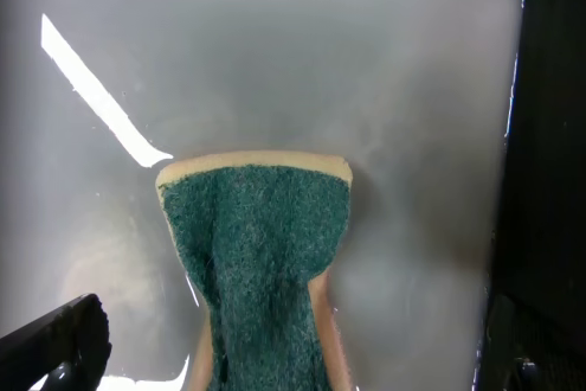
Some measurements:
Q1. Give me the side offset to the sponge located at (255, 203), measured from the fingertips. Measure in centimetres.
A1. 1.1cm to the left.

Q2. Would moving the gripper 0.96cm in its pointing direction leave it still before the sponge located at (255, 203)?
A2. Yep.

